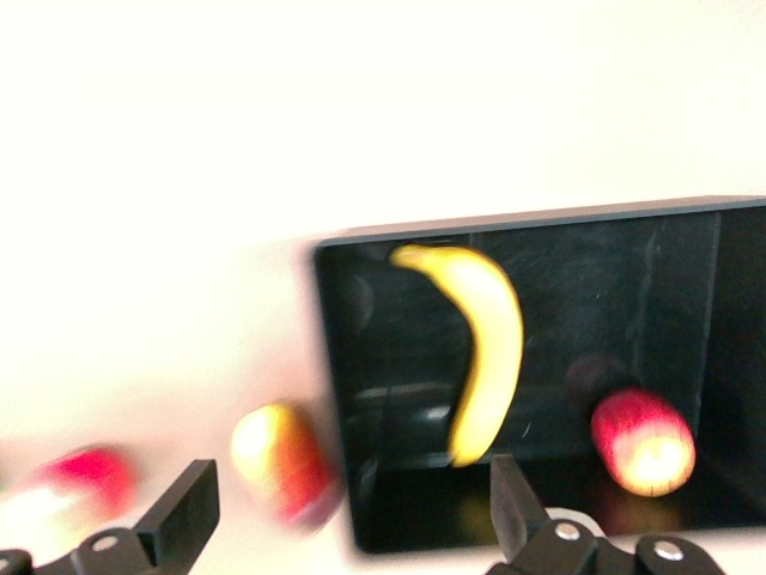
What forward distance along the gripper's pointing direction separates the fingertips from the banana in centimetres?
19.3 centimeters
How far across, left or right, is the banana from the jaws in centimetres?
8.8 centimeters to the right
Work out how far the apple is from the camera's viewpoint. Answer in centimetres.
35.1 centimeters
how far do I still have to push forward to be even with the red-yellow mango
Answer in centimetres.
20.0 centimeters
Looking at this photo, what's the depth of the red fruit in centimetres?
38.4 centimeters
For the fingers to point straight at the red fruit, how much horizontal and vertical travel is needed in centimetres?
24.1 centimeters to the left and 11.4 centimeters down
